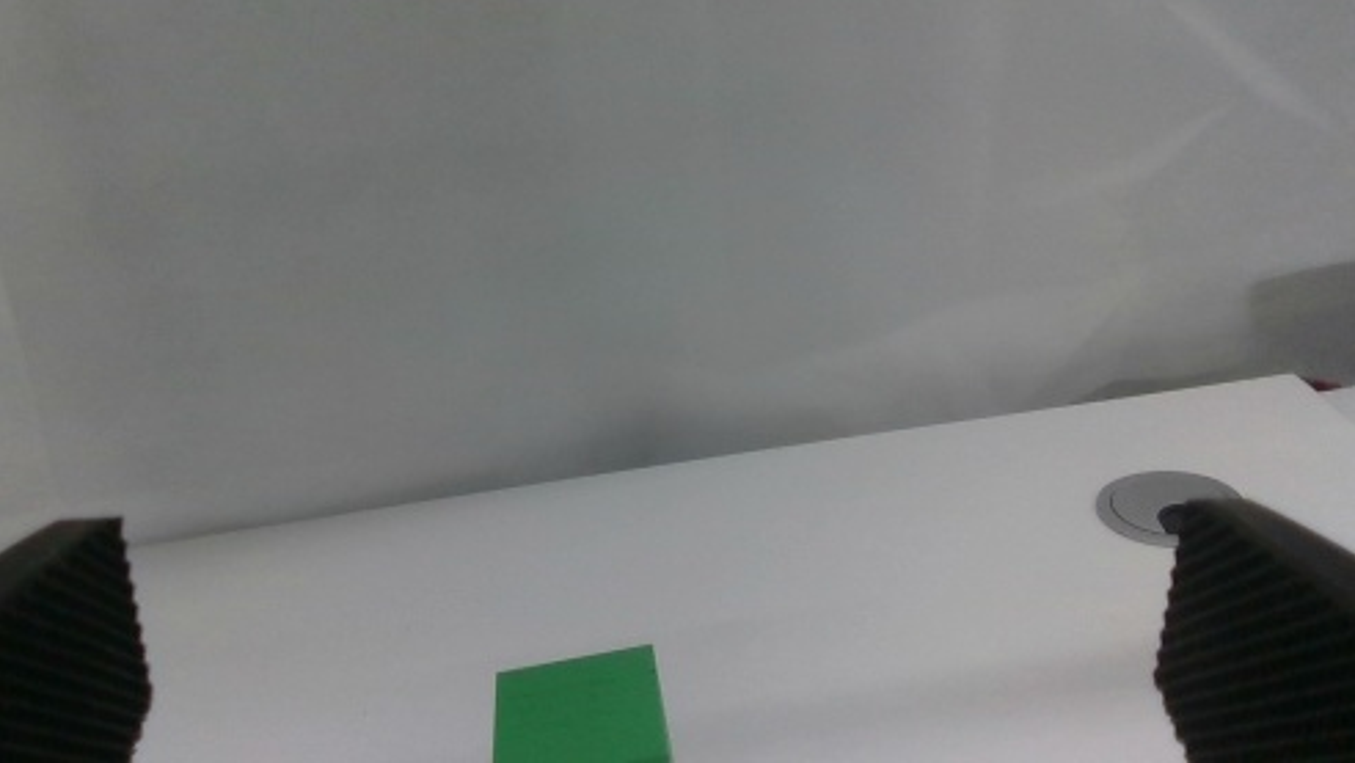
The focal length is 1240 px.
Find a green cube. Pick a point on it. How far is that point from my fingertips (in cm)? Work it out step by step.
Where the fingertips would meet: at (671, 610), depth ≈ 11.9 cm
Green cube: at (579, 703), depth ≈ 37.9 cm
Forward = object depth - fingertip depth = 37.9 - 11.9 = 26.0 cm
Right of the fingertips ≈ -1.2 cm
Down from the fingertips ≈ 9.8 cm
Total distance = √(forward² + right² + down²) = √(26.0² + (-1.2)² + 9.8²) = 27.8 cm
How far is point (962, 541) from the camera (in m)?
0.513
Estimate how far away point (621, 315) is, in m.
0.607
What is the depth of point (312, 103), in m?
0.555
